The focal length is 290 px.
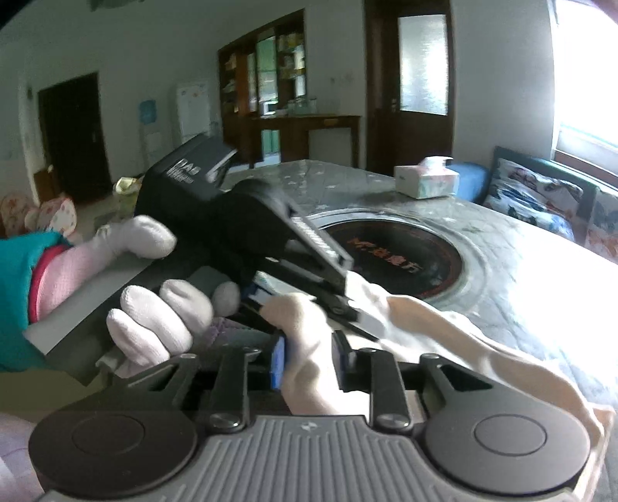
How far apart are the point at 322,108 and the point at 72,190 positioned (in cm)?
389.6

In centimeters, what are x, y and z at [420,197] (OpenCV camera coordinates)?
(23.0, -14.5, 55.4)

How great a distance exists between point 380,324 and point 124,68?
16.743 feet

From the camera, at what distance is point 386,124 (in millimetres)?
2458

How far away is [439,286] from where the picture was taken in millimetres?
311

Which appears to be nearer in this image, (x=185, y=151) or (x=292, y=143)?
(x=185, y=151)

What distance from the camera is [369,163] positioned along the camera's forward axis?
2608mm

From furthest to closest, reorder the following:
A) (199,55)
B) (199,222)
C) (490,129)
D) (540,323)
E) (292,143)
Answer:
(199,55), (292,143), (490,129), (540,323), (199,222)

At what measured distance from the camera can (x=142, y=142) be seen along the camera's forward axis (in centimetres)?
366.9

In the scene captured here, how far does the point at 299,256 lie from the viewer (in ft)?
0.560

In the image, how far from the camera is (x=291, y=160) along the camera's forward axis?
3.304 m

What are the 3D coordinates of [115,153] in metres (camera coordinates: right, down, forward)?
(-3.094, -1.797, 3.495)

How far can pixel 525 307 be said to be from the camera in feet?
0.843

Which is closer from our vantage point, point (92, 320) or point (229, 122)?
point (92, 320)

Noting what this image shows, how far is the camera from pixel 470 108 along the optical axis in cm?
161.0

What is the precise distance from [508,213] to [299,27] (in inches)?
120.43

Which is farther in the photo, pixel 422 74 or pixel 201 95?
pixel 201 95

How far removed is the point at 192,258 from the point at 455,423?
0.519 ft

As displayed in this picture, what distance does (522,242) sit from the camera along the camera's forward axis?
0.396 metres

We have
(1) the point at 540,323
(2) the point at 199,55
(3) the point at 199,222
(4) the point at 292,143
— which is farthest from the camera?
(2) the point at 199,55

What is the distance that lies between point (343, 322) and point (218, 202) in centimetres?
11.6

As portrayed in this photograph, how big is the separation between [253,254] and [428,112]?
2.682 meters

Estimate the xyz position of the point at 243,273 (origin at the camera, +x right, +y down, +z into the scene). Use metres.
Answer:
(-0.043, 0.004, 0.178)
